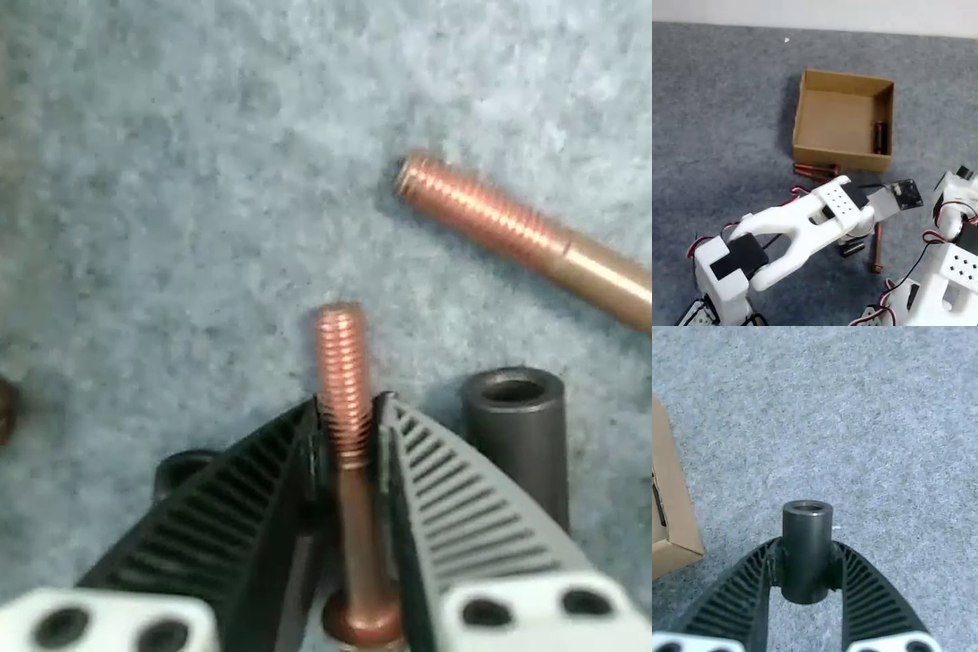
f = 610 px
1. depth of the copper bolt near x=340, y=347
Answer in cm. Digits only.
11.0
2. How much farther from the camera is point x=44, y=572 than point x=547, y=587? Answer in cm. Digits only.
7.1
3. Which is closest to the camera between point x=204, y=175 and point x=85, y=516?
point x=204, y=175
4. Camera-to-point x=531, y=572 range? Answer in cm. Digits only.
8.0
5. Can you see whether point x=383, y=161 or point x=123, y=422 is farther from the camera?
point x=123, y=422
